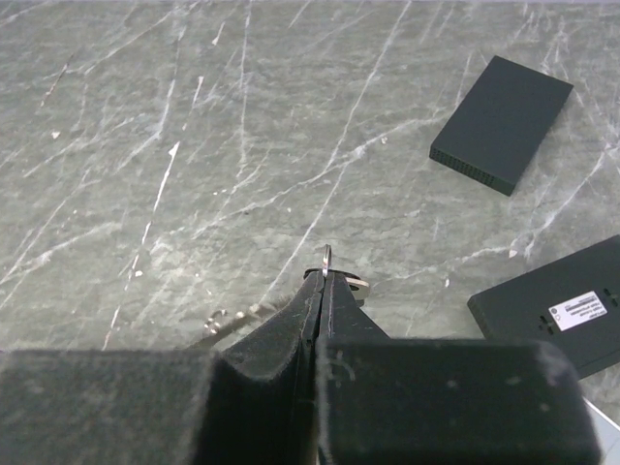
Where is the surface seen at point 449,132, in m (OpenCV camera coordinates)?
(0.157, -0.112, 0.459)

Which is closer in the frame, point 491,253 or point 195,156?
point 491,253

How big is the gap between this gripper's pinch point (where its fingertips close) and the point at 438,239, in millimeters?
311

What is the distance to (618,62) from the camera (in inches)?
19.36

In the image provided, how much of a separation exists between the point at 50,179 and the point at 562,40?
26.92 inches

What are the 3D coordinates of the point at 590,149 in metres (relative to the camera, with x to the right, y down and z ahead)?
(0.317, -0.094, 0.448)

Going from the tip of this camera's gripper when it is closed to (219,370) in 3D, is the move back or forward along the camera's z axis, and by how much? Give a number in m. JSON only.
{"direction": "back", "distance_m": 0.113}

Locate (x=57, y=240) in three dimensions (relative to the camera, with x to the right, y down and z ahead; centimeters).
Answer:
(-29.3, 1.0, 51.1)

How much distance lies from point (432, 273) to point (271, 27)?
17.00 inches

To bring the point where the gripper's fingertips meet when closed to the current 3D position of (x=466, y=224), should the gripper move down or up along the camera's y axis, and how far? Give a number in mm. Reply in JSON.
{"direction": "up", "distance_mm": 27}

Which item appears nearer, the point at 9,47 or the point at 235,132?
the point at 235,132

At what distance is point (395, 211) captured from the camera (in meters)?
0.454

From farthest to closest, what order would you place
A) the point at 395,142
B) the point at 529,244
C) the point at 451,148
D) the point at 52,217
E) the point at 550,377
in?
1. the point at 52,217
2. the point at 395,142
3. the point at 451,148
4. the point at 529,244
5. the point at 550,377

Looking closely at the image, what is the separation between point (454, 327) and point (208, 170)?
0.335m

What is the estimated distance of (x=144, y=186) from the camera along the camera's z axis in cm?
52.5

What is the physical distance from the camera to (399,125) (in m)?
0.503

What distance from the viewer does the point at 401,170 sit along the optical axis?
0.476 m

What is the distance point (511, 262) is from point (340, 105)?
0.920 feet

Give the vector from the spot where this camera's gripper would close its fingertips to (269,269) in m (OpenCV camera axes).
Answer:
(-0.048, 0.021, 0.300)

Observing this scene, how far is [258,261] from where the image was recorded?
1.496 feet

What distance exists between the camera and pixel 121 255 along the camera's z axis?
1.601ft

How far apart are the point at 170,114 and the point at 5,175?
22.3 centimetres

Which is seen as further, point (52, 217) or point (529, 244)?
point (52, 217)

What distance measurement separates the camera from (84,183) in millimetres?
542

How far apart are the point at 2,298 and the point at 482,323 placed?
20.12 inches

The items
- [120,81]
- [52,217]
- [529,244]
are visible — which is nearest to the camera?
[529,244]

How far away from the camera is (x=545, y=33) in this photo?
1.738 feet
